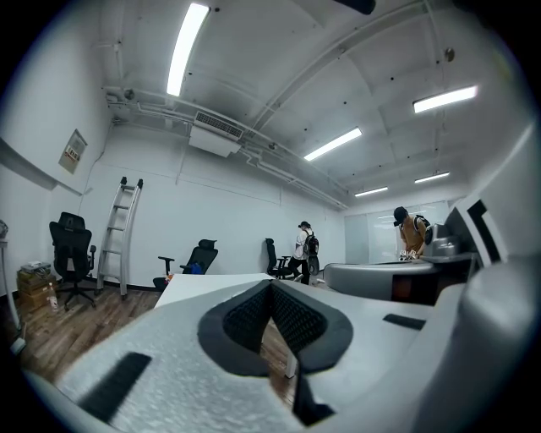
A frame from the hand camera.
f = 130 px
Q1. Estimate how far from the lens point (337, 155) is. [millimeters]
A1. Approximately 3481mm.

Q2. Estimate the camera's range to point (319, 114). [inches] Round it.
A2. Depth: 88in.

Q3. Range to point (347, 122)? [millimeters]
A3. The camera is 2283mm from point (347, 122).

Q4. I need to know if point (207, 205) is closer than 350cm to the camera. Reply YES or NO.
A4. YES

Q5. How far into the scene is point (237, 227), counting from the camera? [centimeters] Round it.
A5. 281cm or so.

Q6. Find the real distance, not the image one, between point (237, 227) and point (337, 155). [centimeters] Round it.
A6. They're about 364cm apart.

